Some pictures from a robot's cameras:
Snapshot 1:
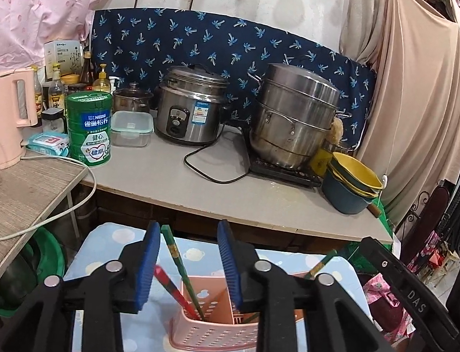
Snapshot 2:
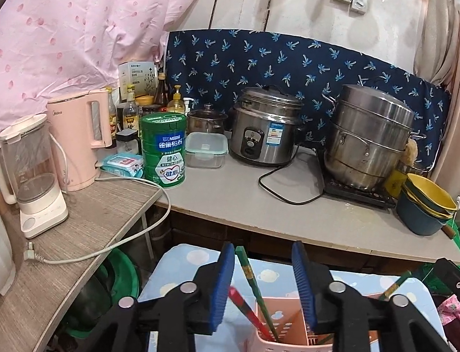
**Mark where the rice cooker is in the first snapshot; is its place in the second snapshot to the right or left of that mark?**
Right.

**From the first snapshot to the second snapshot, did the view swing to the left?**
Yes.

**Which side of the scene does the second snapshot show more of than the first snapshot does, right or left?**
Left.

